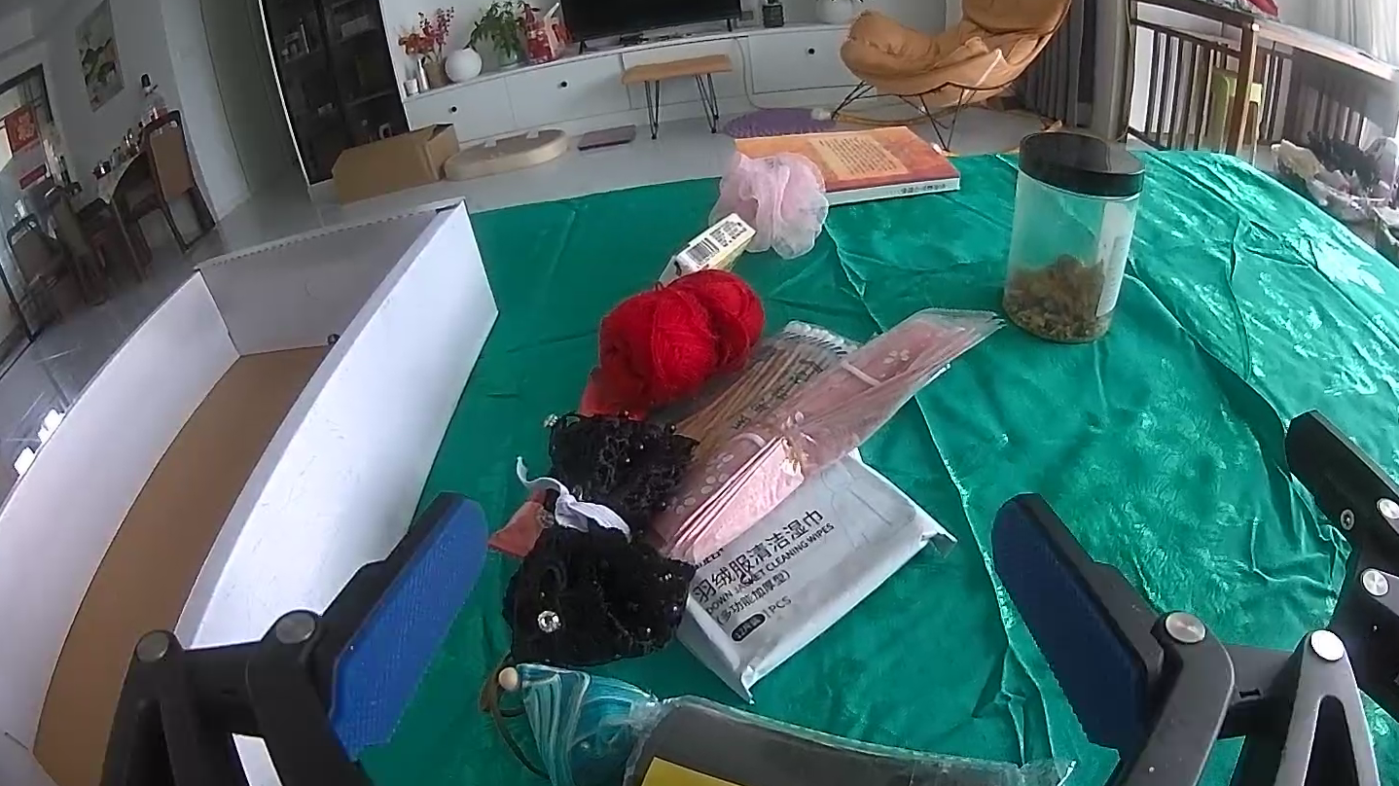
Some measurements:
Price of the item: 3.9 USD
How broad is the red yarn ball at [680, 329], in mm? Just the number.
58

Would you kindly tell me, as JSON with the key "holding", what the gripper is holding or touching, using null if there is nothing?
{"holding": null}

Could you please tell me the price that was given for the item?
3.9 USD

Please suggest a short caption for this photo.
Household items on green cloth

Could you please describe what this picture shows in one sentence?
Assorted household items, including yarn, a pack of wipes, a jar and a book, lie on a green cloth beside an open white box in a living room, with black and blue gripper jaws in the foreground.

